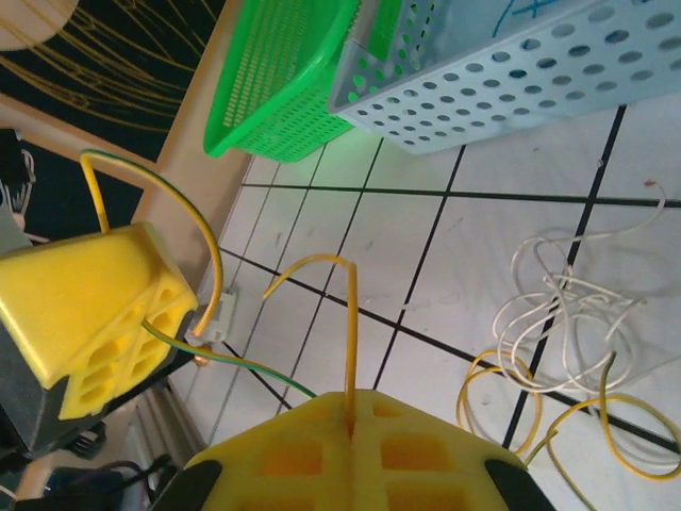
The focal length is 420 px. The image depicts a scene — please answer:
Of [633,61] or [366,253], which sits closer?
[633,61]

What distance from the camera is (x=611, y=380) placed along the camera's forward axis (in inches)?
7.23

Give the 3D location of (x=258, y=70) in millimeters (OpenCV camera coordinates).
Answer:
(-107, -245, 543)

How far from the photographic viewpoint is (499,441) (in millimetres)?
212

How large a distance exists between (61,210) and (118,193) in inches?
3.03

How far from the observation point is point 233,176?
690 millimetres

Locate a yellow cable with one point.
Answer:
[350,329]

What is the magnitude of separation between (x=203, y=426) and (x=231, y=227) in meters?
0.271

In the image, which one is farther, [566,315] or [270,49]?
[270,49]

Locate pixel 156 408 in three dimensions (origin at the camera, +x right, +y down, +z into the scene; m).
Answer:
(-0.262, 0.212, 0.597)

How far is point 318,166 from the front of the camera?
1.509ft

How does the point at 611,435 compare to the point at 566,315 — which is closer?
the point at 611,435

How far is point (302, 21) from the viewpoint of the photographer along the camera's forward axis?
1.960 feet

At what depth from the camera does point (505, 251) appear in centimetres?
24.6

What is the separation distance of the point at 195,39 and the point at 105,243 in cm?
64.6

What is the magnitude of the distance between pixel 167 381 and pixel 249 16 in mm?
516

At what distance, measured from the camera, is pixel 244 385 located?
42.9 centimetres

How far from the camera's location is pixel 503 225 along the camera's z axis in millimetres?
253
